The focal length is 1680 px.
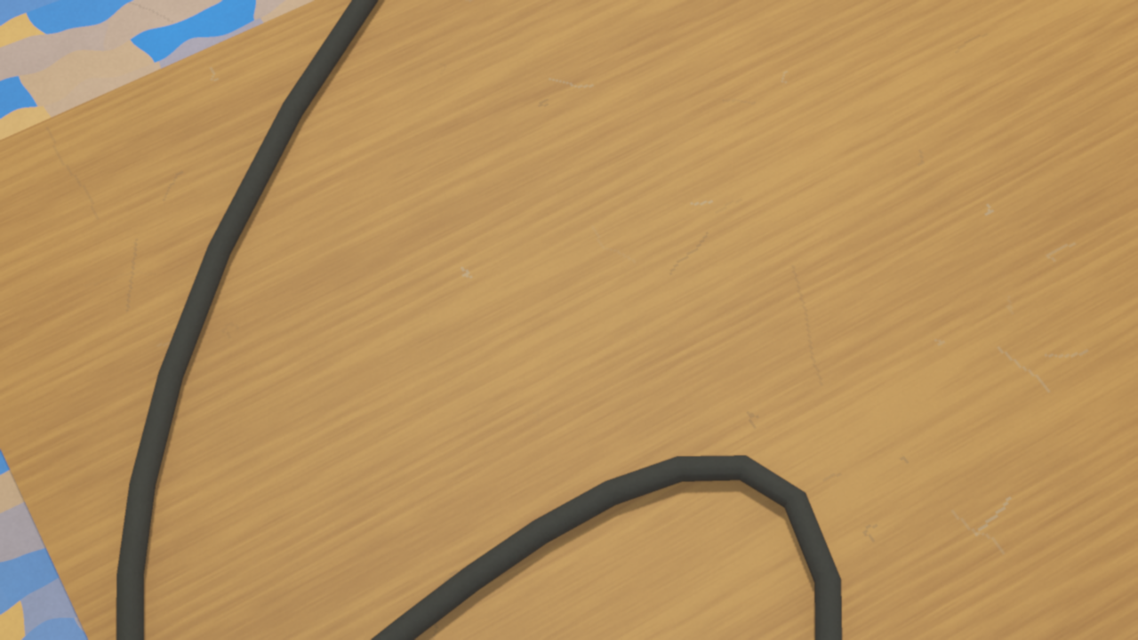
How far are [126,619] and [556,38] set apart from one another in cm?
15.5

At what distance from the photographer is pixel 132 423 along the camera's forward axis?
1.079 feet

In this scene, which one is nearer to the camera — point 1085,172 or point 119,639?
point 119,639

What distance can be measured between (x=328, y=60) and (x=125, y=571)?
0.119 meters

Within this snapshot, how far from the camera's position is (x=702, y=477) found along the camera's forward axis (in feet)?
1.050

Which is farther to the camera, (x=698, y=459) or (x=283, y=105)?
(x=283, y=105)

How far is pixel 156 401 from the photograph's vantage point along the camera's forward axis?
32.6 cm

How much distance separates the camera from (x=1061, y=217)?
0.351 metres

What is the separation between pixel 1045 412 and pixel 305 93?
166mm

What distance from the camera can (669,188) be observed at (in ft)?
1.161

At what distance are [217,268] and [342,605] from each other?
2.96 inches

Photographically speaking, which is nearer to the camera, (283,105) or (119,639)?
(119,639)

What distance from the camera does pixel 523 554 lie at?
1.026ft

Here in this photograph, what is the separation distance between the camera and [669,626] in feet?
1.018

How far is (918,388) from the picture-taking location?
1.091ft

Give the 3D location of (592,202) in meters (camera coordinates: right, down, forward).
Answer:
(0.005, -0.025, 0.352)

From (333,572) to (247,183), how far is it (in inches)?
3.37

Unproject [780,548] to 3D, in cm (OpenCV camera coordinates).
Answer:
(4.0, 4.3, 31.7)

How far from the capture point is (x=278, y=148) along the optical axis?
0.354 metres

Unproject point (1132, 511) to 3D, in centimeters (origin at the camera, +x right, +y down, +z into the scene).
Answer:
(10.7, 3.6, 32.1)
